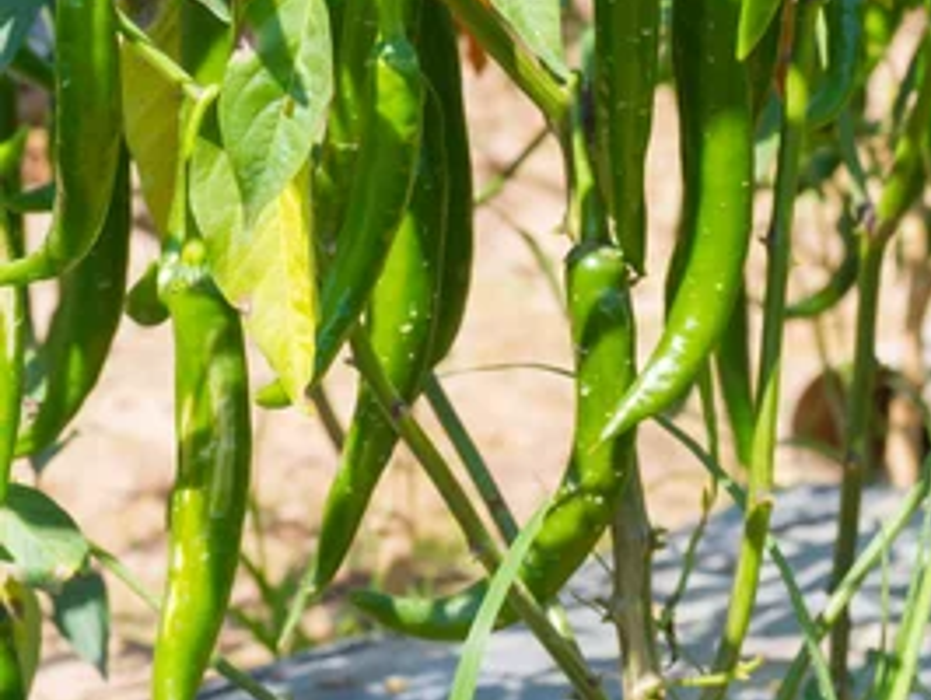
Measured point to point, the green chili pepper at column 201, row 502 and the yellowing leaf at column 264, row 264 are 0.068 metres apart.
